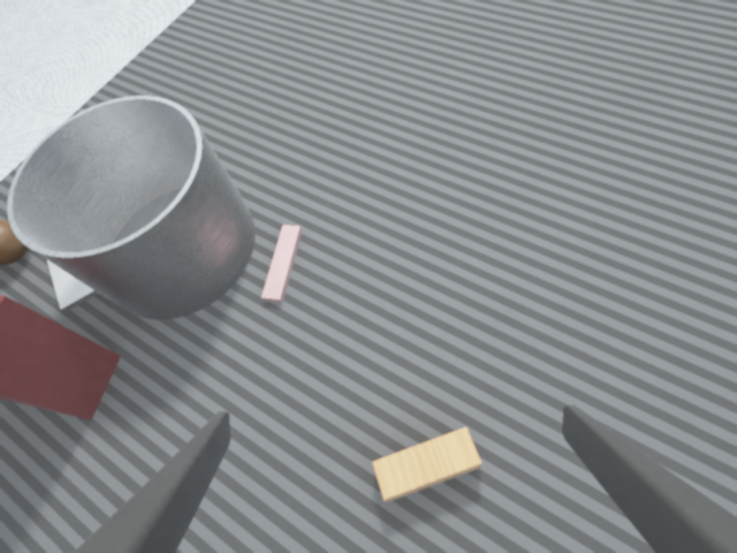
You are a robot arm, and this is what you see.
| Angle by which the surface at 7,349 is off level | 90° |
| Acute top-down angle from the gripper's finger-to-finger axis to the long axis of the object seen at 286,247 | 79° |
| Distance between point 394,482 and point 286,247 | 7.7 inches |
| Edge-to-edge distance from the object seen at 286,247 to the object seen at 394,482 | 5.5 inches |
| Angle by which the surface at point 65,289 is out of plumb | 90° |
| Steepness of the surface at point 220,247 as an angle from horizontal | 89° |
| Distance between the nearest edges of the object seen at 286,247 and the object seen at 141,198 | 0.9 inches |
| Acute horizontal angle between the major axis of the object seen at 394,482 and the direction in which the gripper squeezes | 17° |
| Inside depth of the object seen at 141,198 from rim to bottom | 3.9 inches |
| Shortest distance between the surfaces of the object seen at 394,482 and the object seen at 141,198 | 7.0 inches |
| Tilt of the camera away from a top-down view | 29° |
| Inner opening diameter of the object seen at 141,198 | 5.1 inches |
